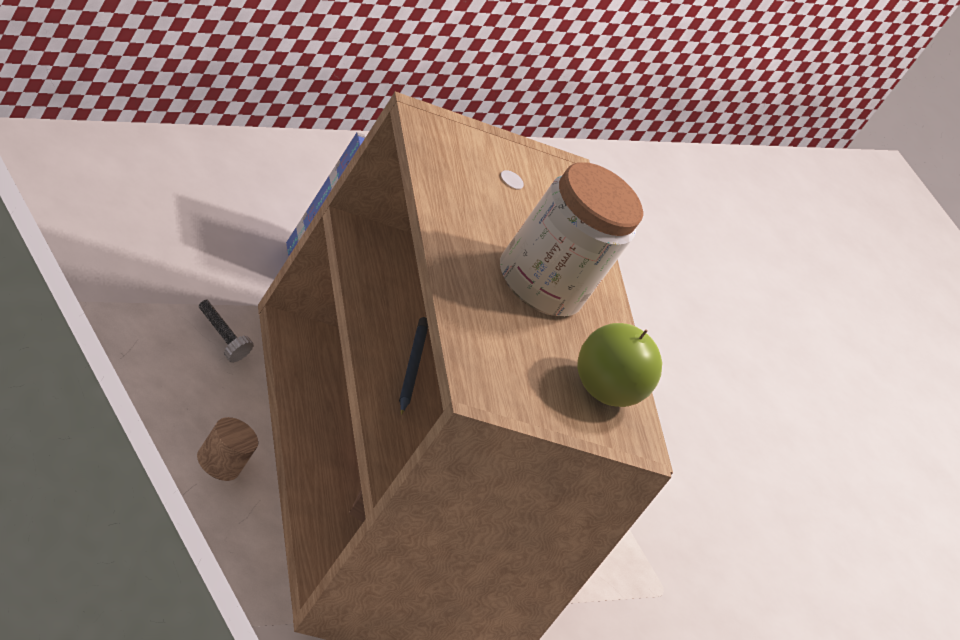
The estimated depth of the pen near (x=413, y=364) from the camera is 2.38 m.
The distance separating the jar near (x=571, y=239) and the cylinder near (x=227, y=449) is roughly 0.38 m.
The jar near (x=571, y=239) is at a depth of 2.25 m.
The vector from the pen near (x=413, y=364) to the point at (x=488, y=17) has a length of 0.73 m.
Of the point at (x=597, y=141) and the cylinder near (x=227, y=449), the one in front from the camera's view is the cylinder near (x=227, y=449).
